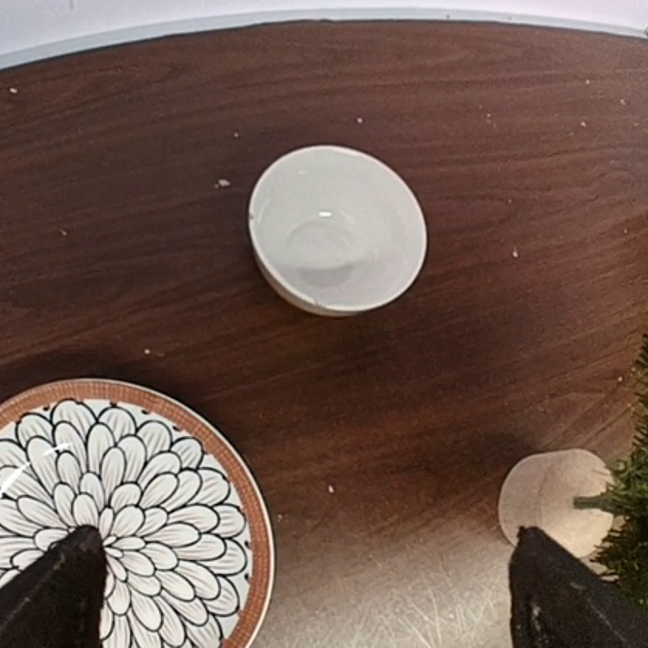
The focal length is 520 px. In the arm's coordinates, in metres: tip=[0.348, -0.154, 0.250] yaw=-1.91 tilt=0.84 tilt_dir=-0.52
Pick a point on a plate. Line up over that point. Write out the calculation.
Plate: at (110, 455)
Where the gripper would land: (237, 520)
Gap right in the picture ≈ -0.080 m
Gap up in the picture ≈ 0.035 m
Picture right, in the arm's axes = (cos(yaw), sin(yaw)) = (cos(-1.91), sin(-1.91)) = (-0.333, -0.943)
Picture up, in the arm's axes = (-sin(yaw), cos(yaw)) = (0.943, -0.333)
Move = gap right × picture right + gap up × picture up = -0.080 × (-0.333, -0.943) + 0.035 × (0.943, -0.333) = (0.060, 0.064) m
Goal = tip + move = (0.348, -0.154) + (0.060, 0.064) = (0.408, -0.090) m
Length of the move = √(0.060² + 0.064²) = 0.088 m
Lined up to begin with (within 0.02 m)? 0.088 ≥ 0.02, so no
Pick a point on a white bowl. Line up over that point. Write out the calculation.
White bowl: at (337, 223)
Where the gripper would land: (237, 520)
Gap right in the picture ≈ 0.064 m
Gap up in the picture ≈ 0.207 m
Picture right, in the arm's axes = (cos(yaw), sin(yaw)) = (cos(-1.91), sin(-1.91)) = (-0.333, -0.943)
Picture up, in the arm's axes = (-sin(yaw), cos(yaw)) = (0.943, -0.333)
Move = gap right × picture right + gap up × picture up = 0.064 × (-0.333, -0.943) + 0.207 × (0.943, -0.333) = (0.174, -0.129) m
Goal = tip + move = (0.348, -0.154) + (0.174, -0.129) = (0.522, -0.283) m
Length of the move = √(0.174² + (-0.129)²) = 0.217 m
Lined up to begin with (within 0.02 m)? 0.217 ≥ 0.02, so no
